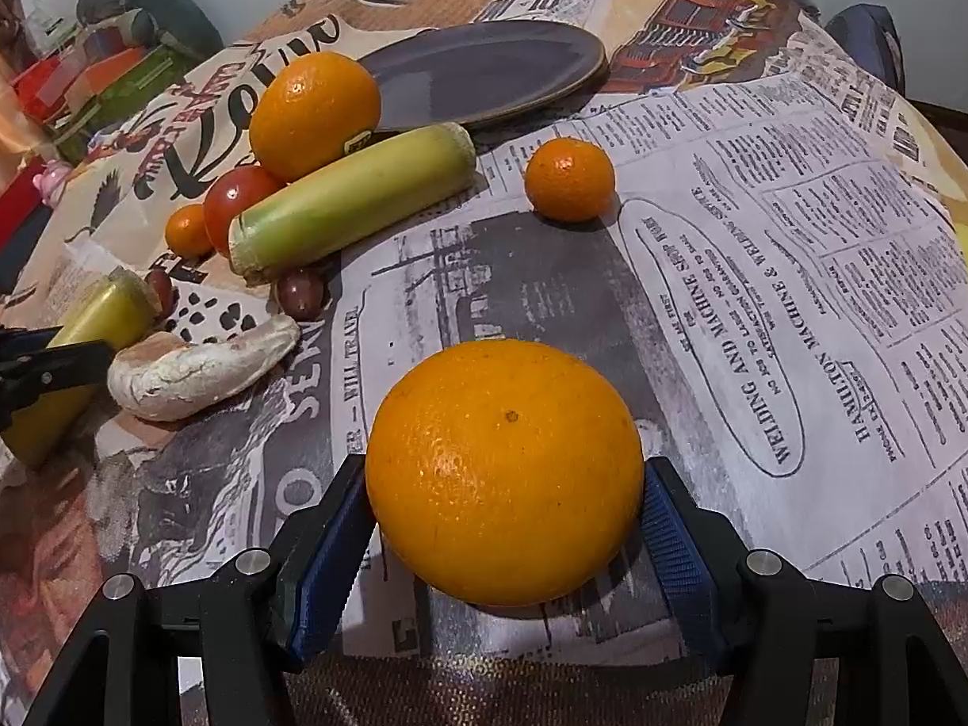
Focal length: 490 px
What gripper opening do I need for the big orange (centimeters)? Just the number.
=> 5.9
